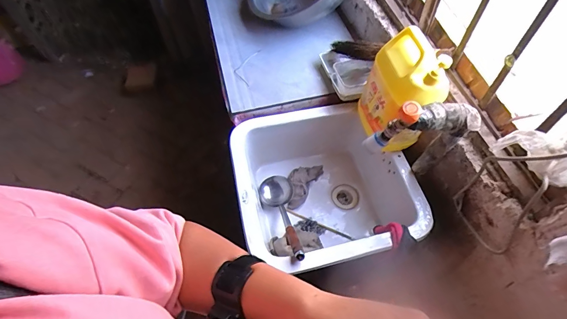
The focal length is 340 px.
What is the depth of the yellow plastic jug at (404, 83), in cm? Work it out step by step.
Opposite edges: (429, 42), (366, 134)
Physical size ≈ 27.5 cm
Size in the image = √((429 − 366)² + (134 − 42)²) = 112 px
Depth = focal length × physical size ÷ size in the image = 340 × 27.5 ÷ 112 = 83.5 cm
